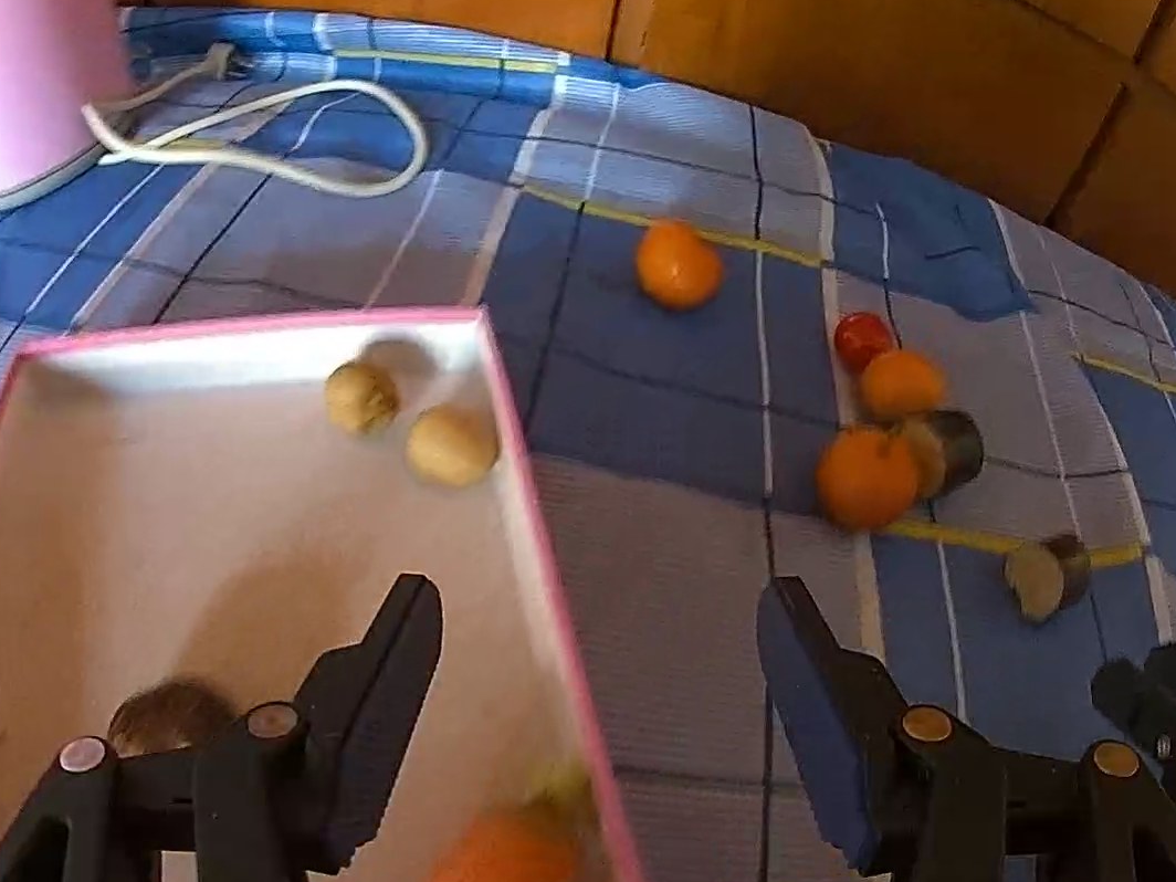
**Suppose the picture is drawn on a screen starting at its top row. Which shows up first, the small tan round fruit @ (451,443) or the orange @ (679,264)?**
The orange

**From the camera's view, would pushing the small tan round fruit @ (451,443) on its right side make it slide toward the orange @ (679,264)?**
No

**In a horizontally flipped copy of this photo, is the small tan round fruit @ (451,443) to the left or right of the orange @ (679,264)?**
Right

